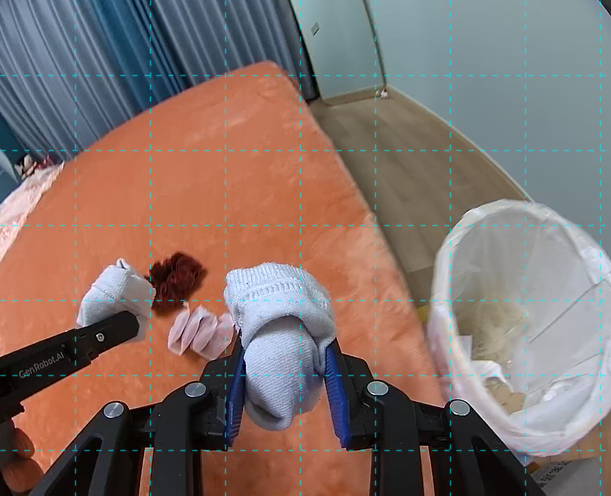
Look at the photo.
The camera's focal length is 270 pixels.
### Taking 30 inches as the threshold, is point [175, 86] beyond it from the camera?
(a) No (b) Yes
(b) Yes

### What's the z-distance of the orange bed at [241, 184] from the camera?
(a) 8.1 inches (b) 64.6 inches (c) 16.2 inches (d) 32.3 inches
(c) 16.2 inches

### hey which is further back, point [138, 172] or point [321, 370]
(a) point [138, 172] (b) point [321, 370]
(a) point [138, 172]

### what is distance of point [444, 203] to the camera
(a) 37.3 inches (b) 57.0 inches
(a) 37.3 inches

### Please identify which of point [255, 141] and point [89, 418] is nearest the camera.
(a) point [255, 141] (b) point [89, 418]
(b) point [89, 418]

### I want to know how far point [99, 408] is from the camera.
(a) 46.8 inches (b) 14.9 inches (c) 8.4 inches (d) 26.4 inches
(c) 8.4 inches

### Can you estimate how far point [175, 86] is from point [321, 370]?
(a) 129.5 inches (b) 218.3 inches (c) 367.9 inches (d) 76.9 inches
(d) 76.9 inches

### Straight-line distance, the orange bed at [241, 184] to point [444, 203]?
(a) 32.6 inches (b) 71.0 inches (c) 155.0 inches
(a) 32.6 inches

